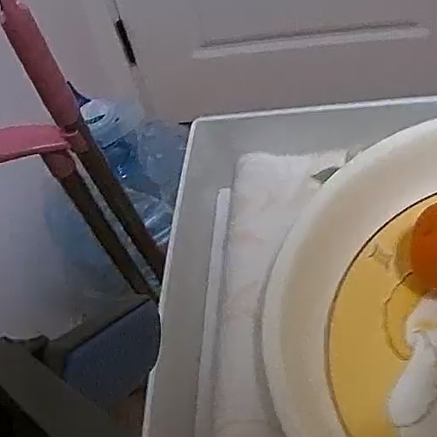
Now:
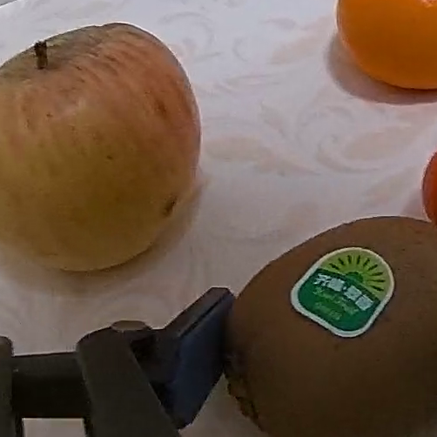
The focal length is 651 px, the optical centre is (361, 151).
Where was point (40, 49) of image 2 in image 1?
out of view
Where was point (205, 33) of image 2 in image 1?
out of view
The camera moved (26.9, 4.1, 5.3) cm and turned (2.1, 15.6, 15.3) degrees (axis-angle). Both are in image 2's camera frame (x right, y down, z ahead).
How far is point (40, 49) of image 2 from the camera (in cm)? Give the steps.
Match in image 1: out of view, so can't triangulate
Estimated depth ≈ 16.1 cm
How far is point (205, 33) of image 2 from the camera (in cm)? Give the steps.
Match in image 1: out of view, so can't triangulate
Estimated depth ≈ 26.6 cm
